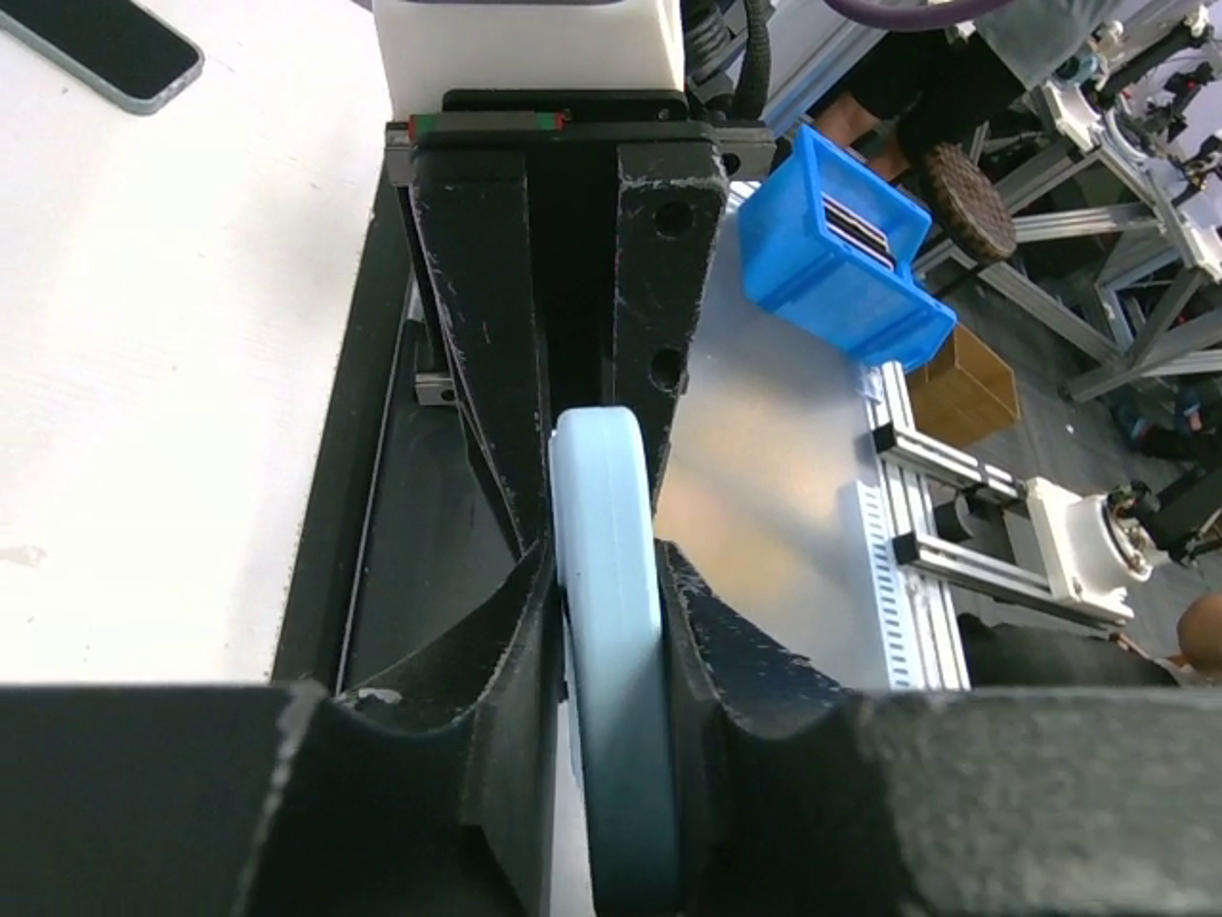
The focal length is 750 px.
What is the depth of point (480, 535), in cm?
47.6
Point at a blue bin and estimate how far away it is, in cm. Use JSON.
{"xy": [860, 300], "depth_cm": 75.7}
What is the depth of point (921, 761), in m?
0.03
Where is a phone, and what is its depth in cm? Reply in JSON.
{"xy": [107, 42], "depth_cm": 45.3}
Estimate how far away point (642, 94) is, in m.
0.15
